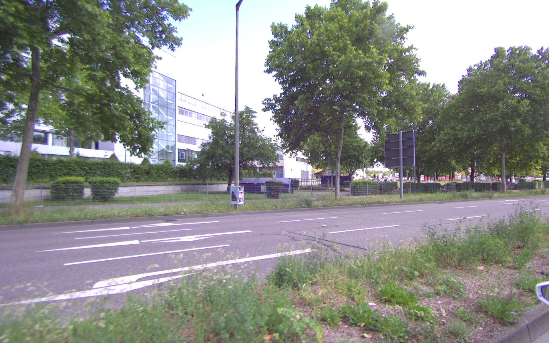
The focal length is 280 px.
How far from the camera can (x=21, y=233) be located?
8107 mm

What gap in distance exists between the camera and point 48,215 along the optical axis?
10.0 meters

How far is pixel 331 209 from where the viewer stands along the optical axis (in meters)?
14.4

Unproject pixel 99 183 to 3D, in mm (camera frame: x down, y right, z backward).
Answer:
(645, -12282, -19547)

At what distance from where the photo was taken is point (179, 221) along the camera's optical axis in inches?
403

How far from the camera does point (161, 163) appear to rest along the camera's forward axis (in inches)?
1178

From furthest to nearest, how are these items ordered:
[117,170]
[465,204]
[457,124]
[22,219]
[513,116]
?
[457,124], [513,116], [117,170], [465,204], [22,219]

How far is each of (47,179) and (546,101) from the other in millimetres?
43511

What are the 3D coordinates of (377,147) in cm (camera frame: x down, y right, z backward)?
(-365, 1473, -4095)

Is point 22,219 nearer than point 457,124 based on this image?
Yes

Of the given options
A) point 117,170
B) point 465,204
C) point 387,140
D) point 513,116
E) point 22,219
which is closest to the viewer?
point 22,219

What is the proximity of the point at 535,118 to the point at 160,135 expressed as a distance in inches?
1414

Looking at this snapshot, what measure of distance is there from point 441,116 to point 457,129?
8.50 feet

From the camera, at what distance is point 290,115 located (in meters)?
20.1

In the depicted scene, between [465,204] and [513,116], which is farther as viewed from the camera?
[513,116]

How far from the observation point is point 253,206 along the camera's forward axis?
13.8 metres

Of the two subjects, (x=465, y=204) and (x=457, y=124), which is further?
(x=457, y=124)

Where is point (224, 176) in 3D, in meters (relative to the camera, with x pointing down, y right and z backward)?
(0.40, -7.45, -40.17)

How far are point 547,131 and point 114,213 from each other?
37.9 m

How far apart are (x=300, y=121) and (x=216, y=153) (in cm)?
1309

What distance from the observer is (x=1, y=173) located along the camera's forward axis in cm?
1760

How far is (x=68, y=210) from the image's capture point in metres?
11.3

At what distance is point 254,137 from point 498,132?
24.8 metres
